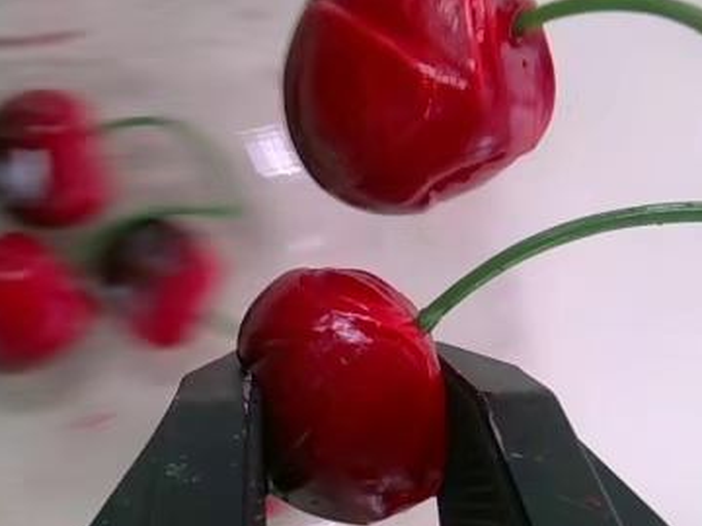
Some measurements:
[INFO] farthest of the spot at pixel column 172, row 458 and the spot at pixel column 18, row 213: spot at pixel column 18, row 213
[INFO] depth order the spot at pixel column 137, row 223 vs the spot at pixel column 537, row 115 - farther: spot at pixel column 137, row 223
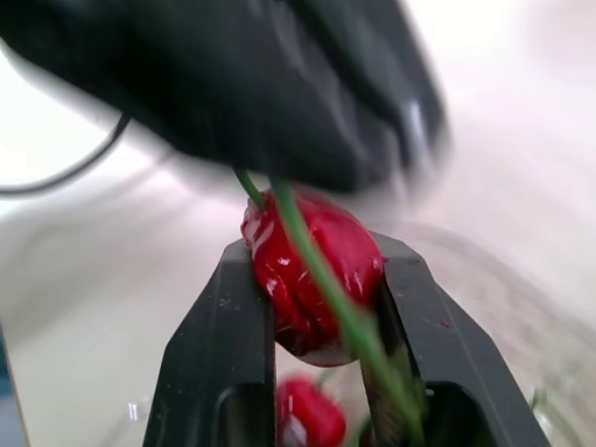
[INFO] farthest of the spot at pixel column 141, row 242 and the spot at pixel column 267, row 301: spot at pixel column 141, row 242
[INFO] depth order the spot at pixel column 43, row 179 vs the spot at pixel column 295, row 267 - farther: spot at pixel column 43, row 179
